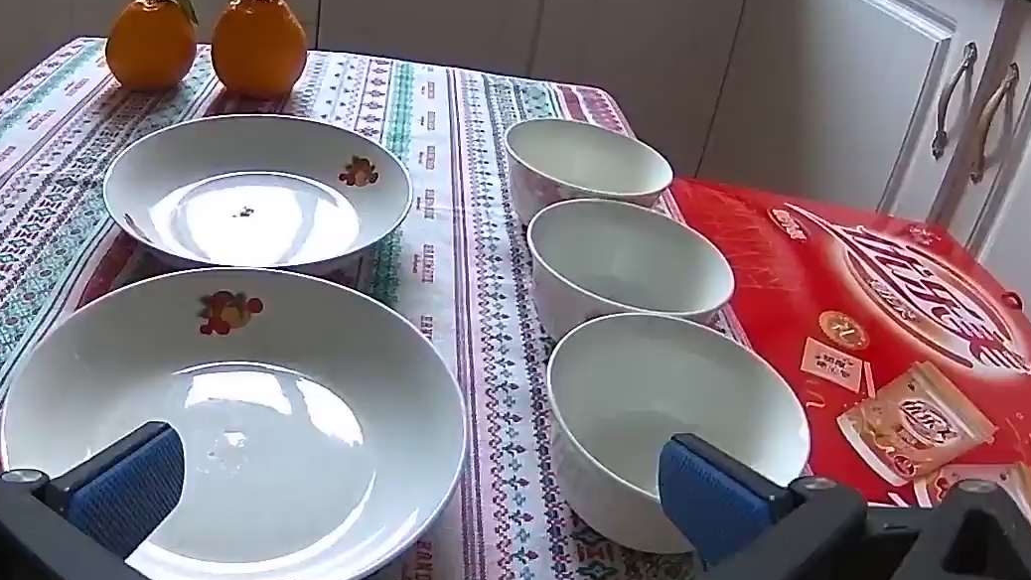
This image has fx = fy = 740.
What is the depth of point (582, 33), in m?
1.256
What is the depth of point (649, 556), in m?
0.272
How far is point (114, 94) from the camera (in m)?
0.584
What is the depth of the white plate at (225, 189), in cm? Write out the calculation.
Real size: about 18.3 cm
Edge pixels: (103, 186), (410, 196)
Size in the image = sqrt((410 - 103)^2 + (196 - 186)^2) = 307 px
Depth = focal length * real size / size in the image = 740 * 18.3 / 307 = 44.1 cm
